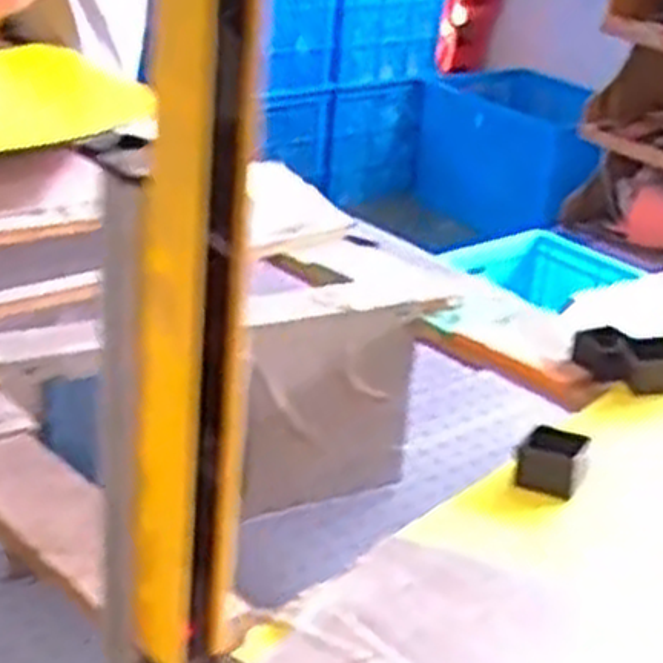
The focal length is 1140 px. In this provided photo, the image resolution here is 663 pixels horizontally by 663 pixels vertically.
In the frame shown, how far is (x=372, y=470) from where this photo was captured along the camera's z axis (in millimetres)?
1215

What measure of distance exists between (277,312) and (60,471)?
329 millimetres

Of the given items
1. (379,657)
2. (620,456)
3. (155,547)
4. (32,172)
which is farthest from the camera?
(32,172)

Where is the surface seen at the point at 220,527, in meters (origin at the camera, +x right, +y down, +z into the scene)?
(-0.050, 0.087, 0.510)

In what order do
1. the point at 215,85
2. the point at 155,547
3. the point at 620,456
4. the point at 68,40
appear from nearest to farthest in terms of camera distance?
the point at 215,85 → the point at 155,547 → the point at 620,456 → the point at 68,40

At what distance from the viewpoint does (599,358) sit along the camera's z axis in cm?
105.7

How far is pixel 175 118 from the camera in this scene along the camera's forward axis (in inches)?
16.48

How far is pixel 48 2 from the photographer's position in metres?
1.975

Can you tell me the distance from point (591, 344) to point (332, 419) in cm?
27.4

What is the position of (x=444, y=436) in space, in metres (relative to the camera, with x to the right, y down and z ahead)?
(0.135, 0.125, 1.365)

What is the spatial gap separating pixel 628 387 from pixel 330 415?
0.304m

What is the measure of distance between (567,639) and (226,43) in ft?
1.414

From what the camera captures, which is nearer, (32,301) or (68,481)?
(68,481)

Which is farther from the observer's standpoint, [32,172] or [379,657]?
[32,172]

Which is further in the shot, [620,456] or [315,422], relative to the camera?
[315,422]

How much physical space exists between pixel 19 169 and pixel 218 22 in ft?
4.561

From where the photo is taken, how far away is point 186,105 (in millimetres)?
415

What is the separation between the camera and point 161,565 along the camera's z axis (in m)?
0.513

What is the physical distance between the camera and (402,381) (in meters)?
1.179

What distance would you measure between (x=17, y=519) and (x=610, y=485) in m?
0.439

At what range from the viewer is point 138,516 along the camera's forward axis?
0.507m

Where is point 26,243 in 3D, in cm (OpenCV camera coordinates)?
(-34.8, -10.1, 129.5)

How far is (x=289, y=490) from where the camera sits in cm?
118.5
